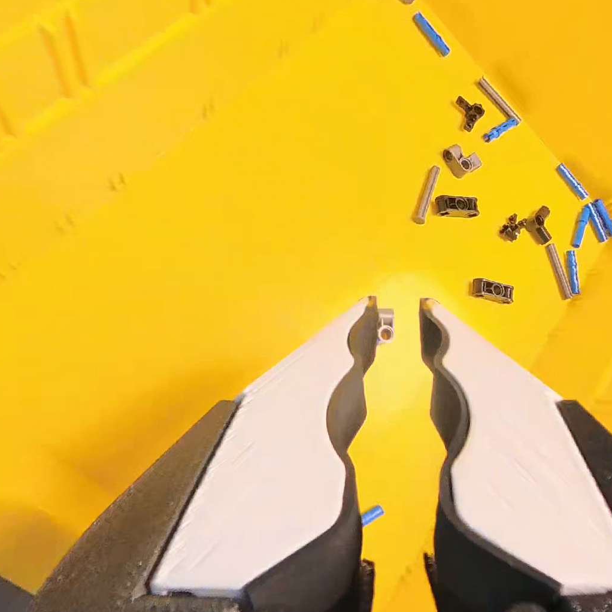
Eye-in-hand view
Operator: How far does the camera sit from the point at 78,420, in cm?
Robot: 17.8cm.
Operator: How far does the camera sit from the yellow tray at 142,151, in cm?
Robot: 19.3cm.
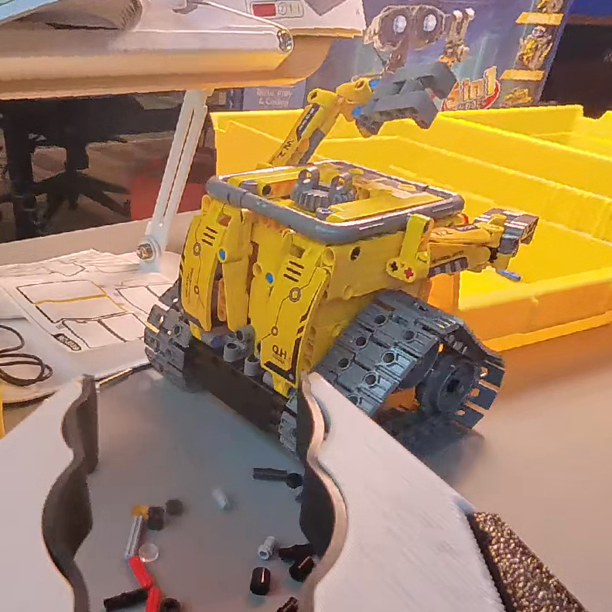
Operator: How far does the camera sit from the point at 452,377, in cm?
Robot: 34.2cm.
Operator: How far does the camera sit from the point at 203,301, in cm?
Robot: 30.9cm.
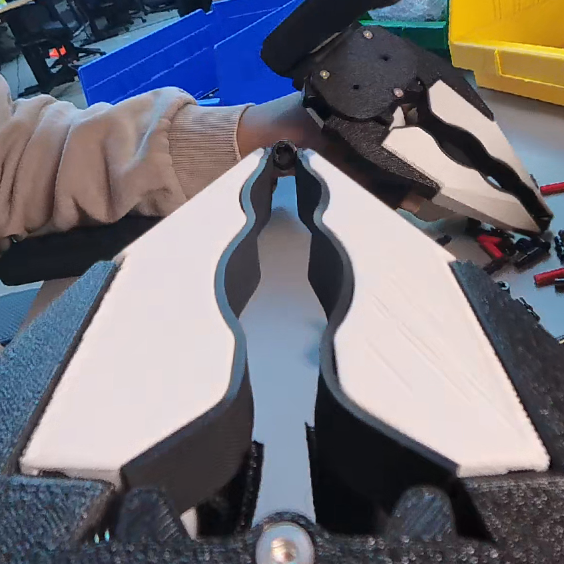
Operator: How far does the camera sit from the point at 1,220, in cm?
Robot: 41.4cm.
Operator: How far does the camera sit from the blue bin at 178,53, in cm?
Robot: 71.4cm.
